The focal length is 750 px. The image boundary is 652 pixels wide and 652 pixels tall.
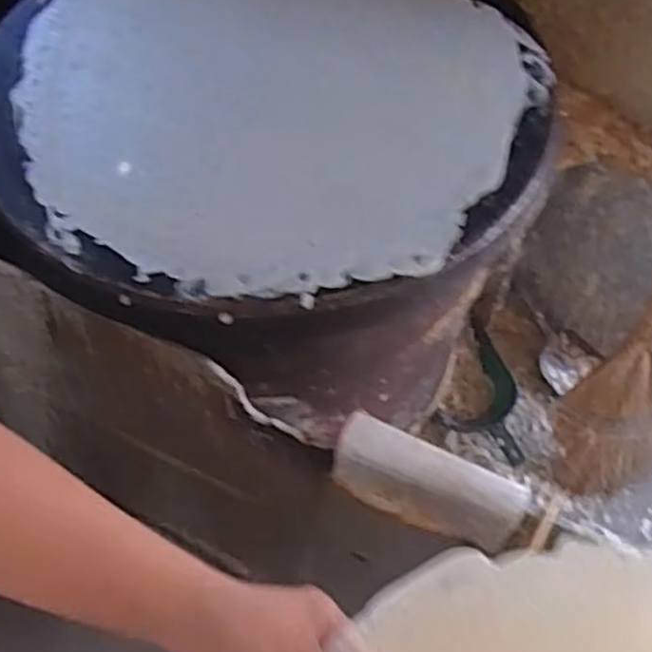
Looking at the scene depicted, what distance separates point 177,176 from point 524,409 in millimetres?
899

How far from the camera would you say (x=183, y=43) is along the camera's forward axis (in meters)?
0.789

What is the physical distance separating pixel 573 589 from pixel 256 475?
19.76 inches

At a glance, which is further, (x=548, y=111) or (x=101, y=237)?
(x=548, y=111)

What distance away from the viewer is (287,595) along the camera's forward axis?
44.4cm

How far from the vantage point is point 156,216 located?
0.692 metres

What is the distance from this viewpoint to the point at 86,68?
77.6cm

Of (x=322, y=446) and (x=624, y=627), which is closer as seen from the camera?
(x=624, y=627)

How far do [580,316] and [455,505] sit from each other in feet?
2.565

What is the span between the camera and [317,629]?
438mm

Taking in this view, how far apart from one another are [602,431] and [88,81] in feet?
3.175

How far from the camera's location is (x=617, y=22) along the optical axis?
96.0 cm

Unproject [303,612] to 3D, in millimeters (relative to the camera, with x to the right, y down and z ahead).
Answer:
(-13, 162, 440)

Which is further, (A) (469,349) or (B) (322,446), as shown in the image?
(A) (469,349)

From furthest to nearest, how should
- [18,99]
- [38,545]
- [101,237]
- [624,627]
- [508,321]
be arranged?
[508,321]
[18,99]
[101,237]
[624,627]
[38,545]

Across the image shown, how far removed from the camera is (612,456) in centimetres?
129.3

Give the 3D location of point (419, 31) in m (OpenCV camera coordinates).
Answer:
(0.100, -0.317, 0.792)

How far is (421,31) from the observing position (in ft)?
2.595

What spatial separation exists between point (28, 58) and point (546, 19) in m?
0.667

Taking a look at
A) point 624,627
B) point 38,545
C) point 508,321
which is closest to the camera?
point 38,545

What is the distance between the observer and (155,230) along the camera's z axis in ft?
2.253

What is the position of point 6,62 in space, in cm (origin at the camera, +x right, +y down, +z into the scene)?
(-34.0, -28.1, 78.3)

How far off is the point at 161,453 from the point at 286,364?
0.316m
